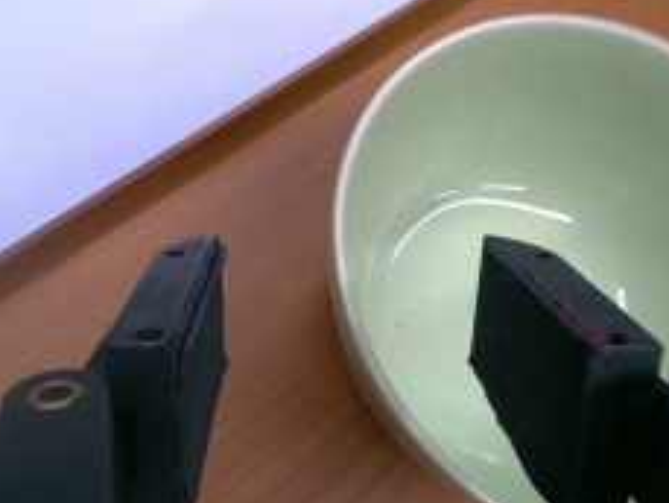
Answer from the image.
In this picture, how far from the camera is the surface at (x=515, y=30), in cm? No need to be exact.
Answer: It's roughly 16 centimetres from the lens.
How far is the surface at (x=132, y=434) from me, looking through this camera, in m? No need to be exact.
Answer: The depth is 0.07 metres.
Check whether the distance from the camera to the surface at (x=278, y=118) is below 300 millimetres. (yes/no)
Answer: Yes.
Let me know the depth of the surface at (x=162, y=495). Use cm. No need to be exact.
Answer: Approximately 8 centimetres.
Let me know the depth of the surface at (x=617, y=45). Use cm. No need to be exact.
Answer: The camera is 16 centimetres from the surface at (x=617, y=45).
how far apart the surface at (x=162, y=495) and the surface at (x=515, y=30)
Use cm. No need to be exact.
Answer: The distance is about 13 centimetres.
